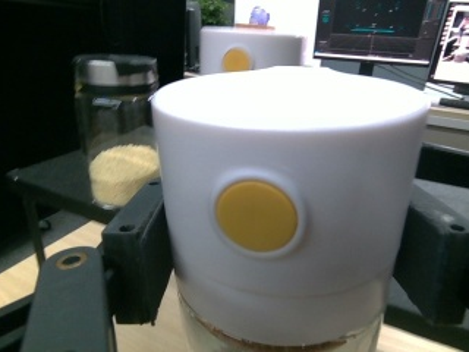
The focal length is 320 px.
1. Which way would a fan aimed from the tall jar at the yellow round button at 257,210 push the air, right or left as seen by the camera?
Right
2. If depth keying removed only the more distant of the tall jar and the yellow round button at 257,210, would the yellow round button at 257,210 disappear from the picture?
No
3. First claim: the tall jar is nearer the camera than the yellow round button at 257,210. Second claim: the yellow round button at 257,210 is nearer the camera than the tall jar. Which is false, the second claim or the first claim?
The first claim
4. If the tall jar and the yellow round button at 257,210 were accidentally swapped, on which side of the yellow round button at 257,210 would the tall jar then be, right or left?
Right
